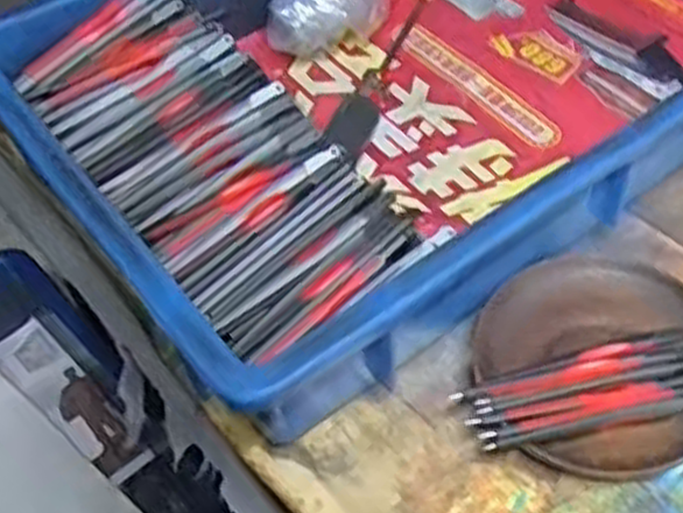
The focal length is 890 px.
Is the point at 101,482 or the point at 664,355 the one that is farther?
the point at 101,482

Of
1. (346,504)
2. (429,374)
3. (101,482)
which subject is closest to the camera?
(346,504)

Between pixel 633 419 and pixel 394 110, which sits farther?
pixel 394 110

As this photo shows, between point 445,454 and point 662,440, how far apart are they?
0.094 meters

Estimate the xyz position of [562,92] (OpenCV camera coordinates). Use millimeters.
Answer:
(133, -98, 518)

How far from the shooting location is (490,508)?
14.79 inches

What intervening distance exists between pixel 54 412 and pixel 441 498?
0.376 meters

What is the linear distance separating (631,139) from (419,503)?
0.618 ft

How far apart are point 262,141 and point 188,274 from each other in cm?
7.4

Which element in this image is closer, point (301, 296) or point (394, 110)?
point (301, 296)

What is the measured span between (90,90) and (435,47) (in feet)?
0.694

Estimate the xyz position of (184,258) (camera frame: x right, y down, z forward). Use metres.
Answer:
(-0.071, 0.000, 0.420)

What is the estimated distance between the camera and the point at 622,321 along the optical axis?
41.9 cm

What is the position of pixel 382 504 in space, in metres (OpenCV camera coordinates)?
(0.018, 0.103, 0.378)

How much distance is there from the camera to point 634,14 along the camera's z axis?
567 mm

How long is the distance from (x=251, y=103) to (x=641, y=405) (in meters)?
0.235

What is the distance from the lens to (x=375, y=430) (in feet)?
1.309

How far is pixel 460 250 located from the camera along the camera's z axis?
0.363m

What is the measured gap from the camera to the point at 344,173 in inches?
16.83

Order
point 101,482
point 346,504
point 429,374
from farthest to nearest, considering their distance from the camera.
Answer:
point 101,482, point 429,374, point 346,504

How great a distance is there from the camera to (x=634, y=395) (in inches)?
15.02

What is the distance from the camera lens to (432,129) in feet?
1.673

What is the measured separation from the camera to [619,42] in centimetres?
55.0
